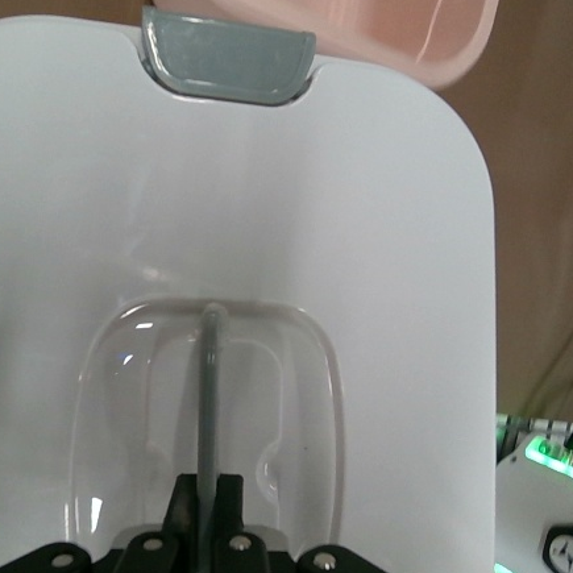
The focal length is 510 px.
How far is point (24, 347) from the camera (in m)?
0.18
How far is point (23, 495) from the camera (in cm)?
18.1
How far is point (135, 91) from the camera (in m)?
0.18
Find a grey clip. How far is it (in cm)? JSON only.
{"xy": [202, 57], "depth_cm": 18.1}
